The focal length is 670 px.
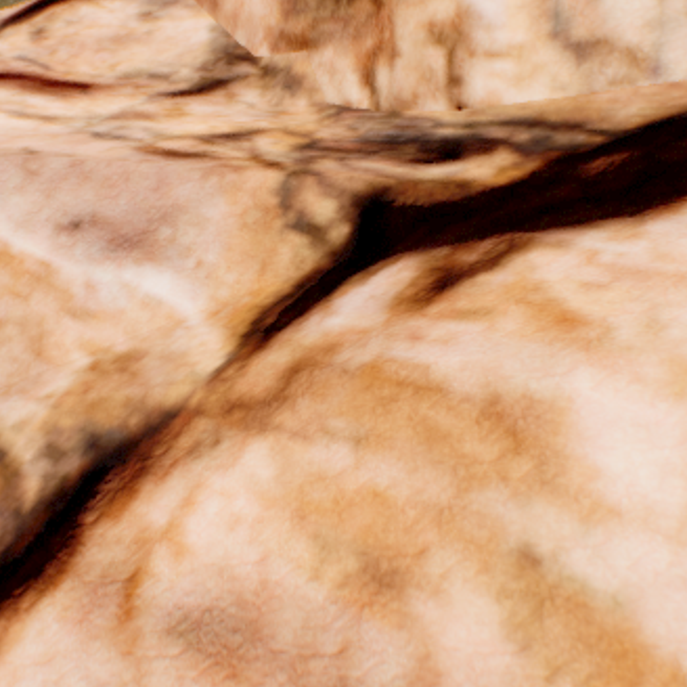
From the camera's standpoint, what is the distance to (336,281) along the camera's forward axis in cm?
353

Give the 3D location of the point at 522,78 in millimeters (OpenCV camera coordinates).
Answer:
(1139, -1745, 4458)

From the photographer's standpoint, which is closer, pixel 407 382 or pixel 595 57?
pixel 407 382

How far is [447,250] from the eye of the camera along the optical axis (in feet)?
11.1

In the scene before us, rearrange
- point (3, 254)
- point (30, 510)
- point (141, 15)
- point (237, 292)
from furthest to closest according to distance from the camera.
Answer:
point (141, 15) > point (3, 254) > point (237, 292) > point (30, 510)

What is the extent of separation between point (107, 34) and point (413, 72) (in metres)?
3.72

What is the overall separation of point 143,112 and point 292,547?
170 inches

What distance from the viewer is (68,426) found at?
3.31 m

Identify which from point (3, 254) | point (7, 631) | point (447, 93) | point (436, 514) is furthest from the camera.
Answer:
point (447, 93)

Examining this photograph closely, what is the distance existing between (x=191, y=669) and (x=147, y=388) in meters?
1.40

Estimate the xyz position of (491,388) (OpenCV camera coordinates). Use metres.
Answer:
(0.50, 0.15, 2.48)

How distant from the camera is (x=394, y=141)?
449 cm

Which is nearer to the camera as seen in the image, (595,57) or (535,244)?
(535,244)

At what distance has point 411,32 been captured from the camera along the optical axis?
4604mm

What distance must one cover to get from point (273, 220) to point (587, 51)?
7.41 feet

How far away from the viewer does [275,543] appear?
2.37 metres

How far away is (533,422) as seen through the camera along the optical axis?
94.8 inches

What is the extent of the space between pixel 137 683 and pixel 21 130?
14.2 feet

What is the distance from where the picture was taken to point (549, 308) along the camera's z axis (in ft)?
8.89

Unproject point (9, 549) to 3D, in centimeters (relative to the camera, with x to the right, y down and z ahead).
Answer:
(-149, 91, 287)

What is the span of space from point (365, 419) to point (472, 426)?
1.27 ft

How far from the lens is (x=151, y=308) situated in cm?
389

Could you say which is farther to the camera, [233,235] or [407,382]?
[233,235]
